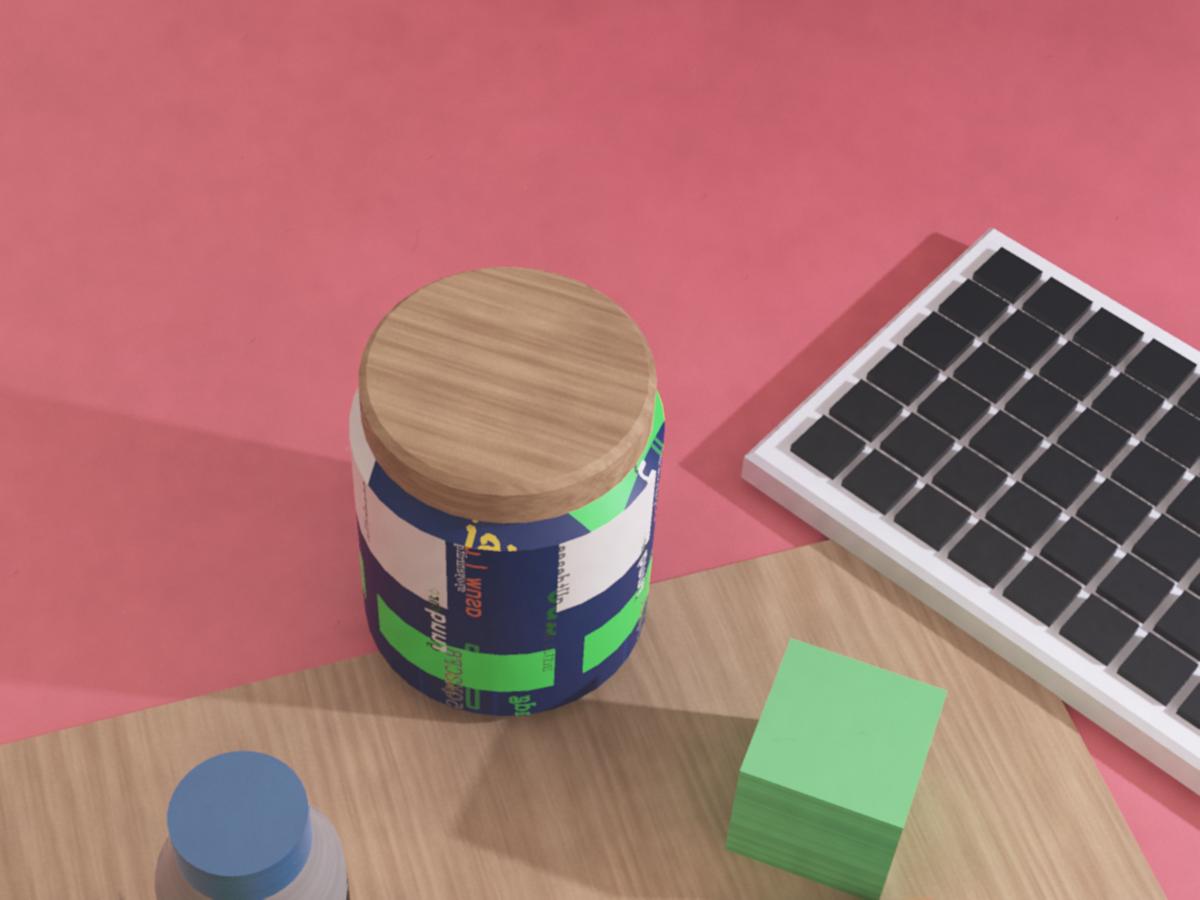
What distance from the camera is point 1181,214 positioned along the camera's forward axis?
2.281ft

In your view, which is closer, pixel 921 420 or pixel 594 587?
pixel 594 587

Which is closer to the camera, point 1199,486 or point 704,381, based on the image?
point 1199,486

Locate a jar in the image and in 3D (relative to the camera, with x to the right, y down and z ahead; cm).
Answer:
[506,488], at (-2.2, 0.9, 48.1)

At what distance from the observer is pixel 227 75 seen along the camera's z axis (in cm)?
71.9

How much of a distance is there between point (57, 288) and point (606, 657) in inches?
9.03

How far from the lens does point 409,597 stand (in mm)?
523

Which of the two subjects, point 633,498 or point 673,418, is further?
point 673,418

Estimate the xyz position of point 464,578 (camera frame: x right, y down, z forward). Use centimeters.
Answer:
(-3.3, 3.2, 50.4)

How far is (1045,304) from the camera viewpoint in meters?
0.644

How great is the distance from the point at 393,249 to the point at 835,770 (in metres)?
0.252

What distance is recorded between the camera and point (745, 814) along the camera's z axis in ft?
1.709

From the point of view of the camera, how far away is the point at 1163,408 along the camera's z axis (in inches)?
24.55

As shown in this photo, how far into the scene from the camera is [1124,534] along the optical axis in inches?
23.22

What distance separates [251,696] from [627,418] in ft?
0.471

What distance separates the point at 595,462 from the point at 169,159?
27.1cm

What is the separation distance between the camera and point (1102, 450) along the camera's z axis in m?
0.609

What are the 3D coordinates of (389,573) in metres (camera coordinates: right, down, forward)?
(-0.054, 0.032, 0.523)
